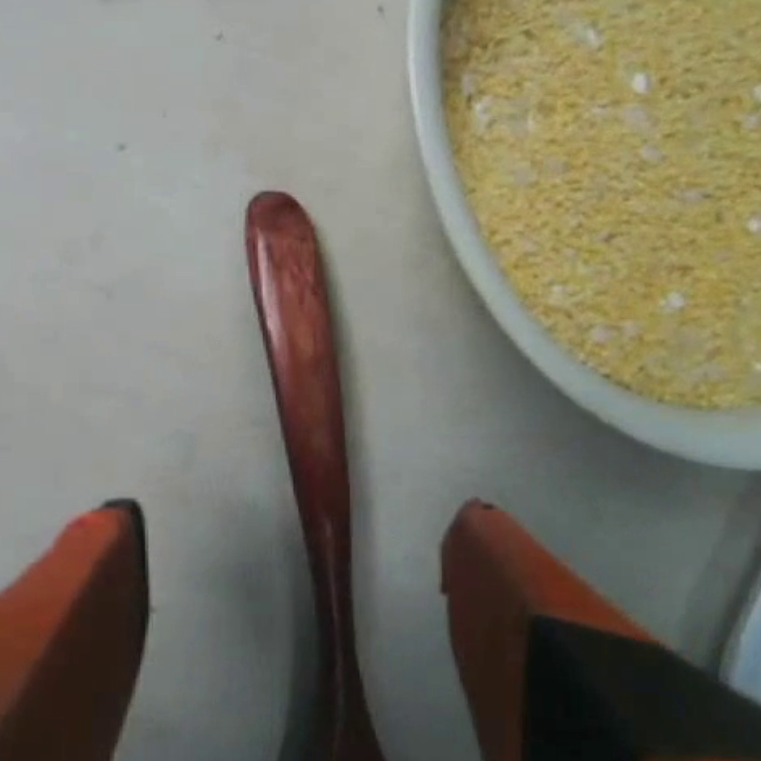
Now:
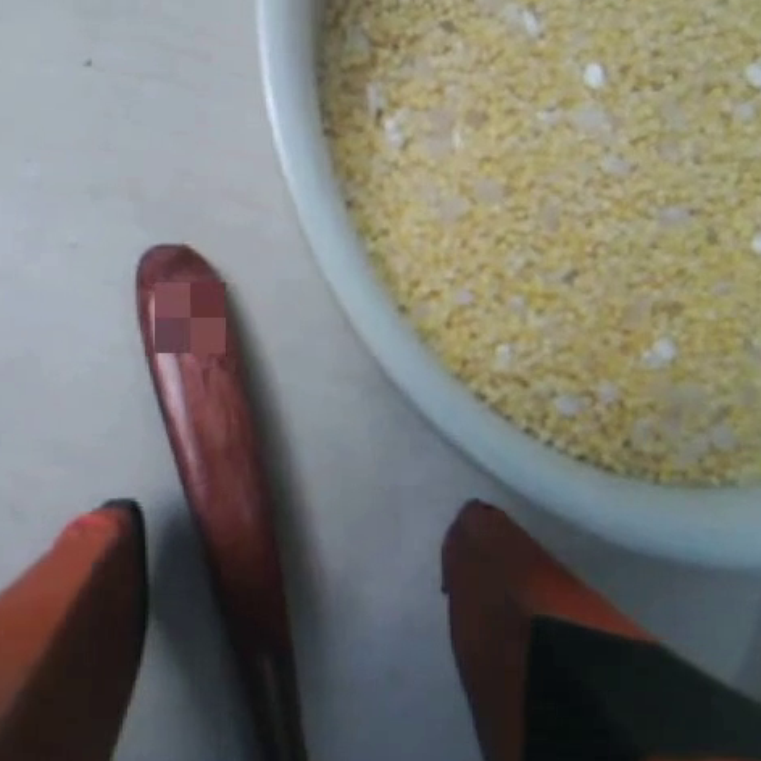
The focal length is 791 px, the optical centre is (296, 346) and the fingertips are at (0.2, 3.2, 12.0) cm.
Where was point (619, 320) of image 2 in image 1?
[644, 274]
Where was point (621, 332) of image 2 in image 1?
[644, 284]
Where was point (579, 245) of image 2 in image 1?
[618, 214]
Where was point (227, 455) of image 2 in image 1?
[313, 367]
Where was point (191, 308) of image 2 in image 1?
[292, 245]
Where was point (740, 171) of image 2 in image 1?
[744, 168]
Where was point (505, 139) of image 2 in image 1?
[567, 126]
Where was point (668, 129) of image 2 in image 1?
[692, 130]
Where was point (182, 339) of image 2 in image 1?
[283, 271]
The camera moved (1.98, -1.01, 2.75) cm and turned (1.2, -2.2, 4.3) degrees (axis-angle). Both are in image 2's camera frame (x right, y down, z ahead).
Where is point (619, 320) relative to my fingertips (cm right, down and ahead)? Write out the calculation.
Match in image 1: (644, 274)
Lens distortion: small
Without the rotation = (644, 274) rotated by (-1.2, 2.2, -4.3) degrees = (674, 262)
Parallax in y = 262 - 320 = -58 px
Pixels from centre = 262 - 346 = -84 px
Depth = (focal length * move down - pixels from centre * move ahead) / parallax = (791 * (-1.01) - (-84) * 2.75) / (-58) = (-798.91 - (-231)) / (-58) = -567.91 / (-58) = 9.8 cm
Right of the camera = (x - centre x) * depth / focal length = (619 - 296) * 9.8 / 791 = 4.0 cm
Down from the camera = (y - centre y) * depth / focal length = (320 - 346) * 9.8 / 791 = -0.3 cm
From the fingertips = (right, down, depth) - fingertips = (4.0, -0.3, 9.8) - (0.2, 3.2, 12.0) = (3.8, -3.5, -2.2) cm
Would the fingertips close on that exact spot? no
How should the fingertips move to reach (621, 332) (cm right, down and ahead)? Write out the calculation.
Match in image 1: (644, 284)
Lens distortion: small
Without the rotation = (644, 284) rotated by (-1.2, 2.2, -4.3) degrees = (675, 272)
Parallax in y = 272 - 332 = -60 px
Pixels from centre = 272 - 346 = -74 px
Depth = (focal length * move down - pixels from centre * move ahead) / parallax = (791 * (-1.01) - (-74) * 2.75) / (-60) = (-798.91 - (-203.5)) / (-60) = -595.41 / (-60) = 9.9 cm
Right of the camera = (x - centre x) * depth / focal length = (621 - 296) * 9.9 / 791 = 4.1 cm
Down from the camera = (y - centre y) * depth / focal length = (332 - 346) * 9.9 / 791 = -0.2 cm
From the fingertips = (right, down, depth) - fingertips = (4.1, -0.2, 9.9) - (0.2, 3.2, 12.0) = (3.9, -3.4, -2.1) cm
Would the fingertips close on that exact spot? no
